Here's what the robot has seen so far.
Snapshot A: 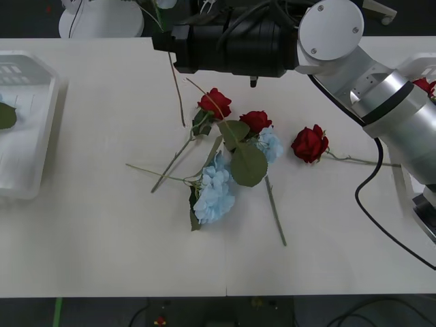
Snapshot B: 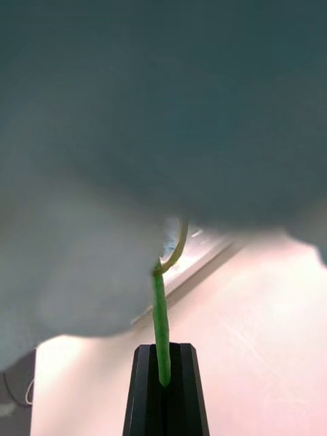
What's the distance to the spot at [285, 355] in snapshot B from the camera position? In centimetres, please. Close to 37.6 centimetres.
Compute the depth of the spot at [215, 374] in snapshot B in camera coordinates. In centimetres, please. Roughly 40.8 centimetres.
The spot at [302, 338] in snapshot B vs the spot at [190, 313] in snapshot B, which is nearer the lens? the spot at [302, 338] in snapshot B
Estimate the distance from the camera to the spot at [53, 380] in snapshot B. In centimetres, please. It's roughly 57.4 centimetres from the lens.
